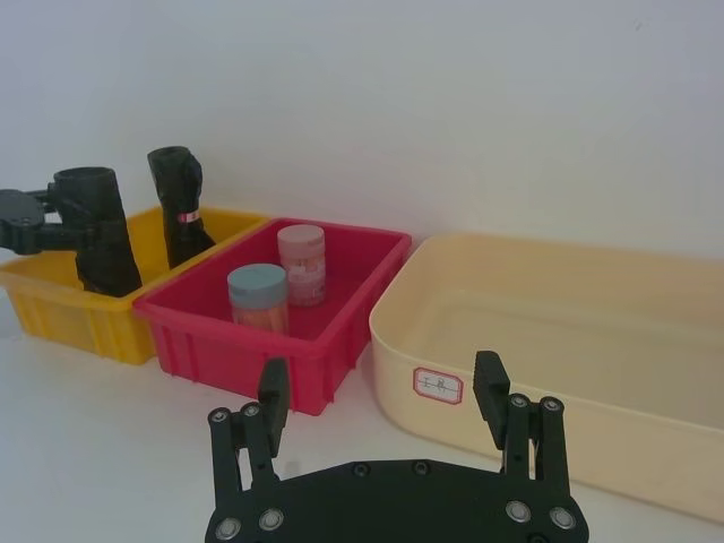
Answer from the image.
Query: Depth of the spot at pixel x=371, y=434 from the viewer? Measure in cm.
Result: 32.8 cm
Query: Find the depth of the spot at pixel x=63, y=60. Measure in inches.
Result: 22.4 in
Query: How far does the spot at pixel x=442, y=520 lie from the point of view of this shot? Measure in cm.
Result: 10.0 cm
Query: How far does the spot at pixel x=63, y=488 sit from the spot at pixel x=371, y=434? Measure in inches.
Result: 8.2 in
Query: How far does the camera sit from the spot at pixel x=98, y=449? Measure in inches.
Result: 12.4 in
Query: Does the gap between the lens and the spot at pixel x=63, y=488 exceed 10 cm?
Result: yes
